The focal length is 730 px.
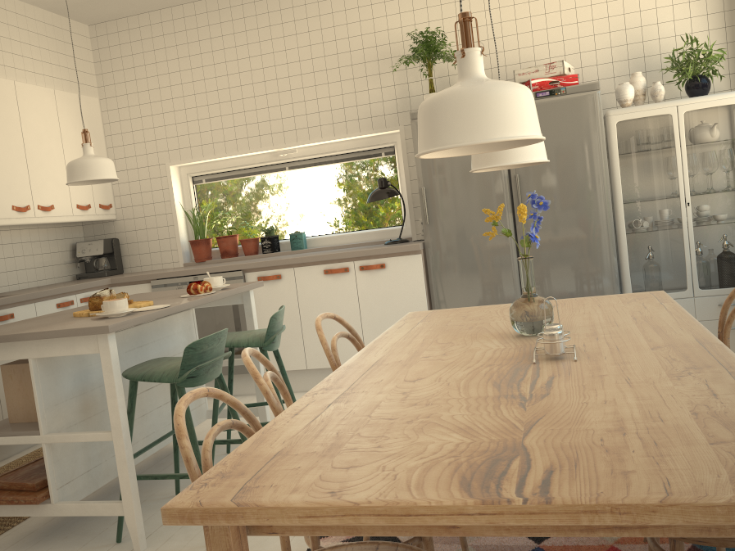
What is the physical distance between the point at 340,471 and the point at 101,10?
17.0 ft

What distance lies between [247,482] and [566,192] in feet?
12.1

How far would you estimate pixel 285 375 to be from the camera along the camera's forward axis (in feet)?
12.1

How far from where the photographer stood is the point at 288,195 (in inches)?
220

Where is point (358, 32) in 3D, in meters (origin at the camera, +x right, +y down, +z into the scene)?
(-0.06, -1.72, 5.13)

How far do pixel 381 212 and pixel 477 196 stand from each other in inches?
41.5

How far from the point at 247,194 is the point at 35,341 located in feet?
10.2

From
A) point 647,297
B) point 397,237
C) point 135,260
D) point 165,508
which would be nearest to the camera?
point 165,508

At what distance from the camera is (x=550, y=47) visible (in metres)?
4.83

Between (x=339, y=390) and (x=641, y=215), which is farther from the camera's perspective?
(x=641, y=215)

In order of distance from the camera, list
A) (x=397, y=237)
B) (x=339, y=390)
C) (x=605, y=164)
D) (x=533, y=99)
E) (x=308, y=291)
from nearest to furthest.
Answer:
(x=533, y=99) → (x=339, y=390) → (x=605, y=164) → (x=308, y=291) → (x=397, y=237)

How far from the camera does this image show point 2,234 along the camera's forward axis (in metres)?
4.99

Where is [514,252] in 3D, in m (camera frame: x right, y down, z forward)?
(0.91, -0.14, 4.52)

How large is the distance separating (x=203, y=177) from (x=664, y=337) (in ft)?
15.0

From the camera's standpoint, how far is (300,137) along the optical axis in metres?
5.32

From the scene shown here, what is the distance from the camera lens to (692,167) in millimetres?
4276

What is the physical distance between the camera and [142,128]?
5.63 m

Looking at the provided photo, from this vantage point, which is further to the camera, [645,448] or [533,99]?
[533,99]

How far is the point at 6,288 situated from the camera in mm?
4979

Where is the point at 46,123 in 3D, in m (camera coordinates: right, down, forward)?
(-2.26, -1.07, 5.05)

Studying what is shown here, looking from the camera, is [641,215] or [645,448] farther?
[641,215]

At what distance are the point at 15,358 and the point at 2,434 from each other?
12.5 inches

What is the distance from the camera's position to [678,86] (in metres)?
4.50
